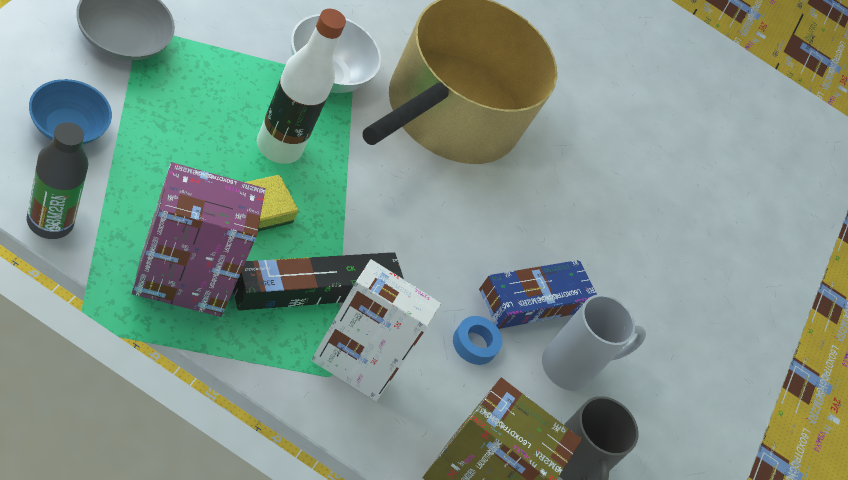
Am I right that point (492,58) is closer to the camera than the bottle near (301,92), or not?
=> No.
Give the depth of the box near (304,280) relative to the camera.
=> About 145 centimetres.
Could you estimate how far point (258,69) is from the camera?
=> About 167 centimetres.
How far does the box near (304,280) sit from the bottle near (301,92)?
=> About 22 centimetres.
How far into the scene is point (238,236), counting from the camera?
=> About 131 centimetres.
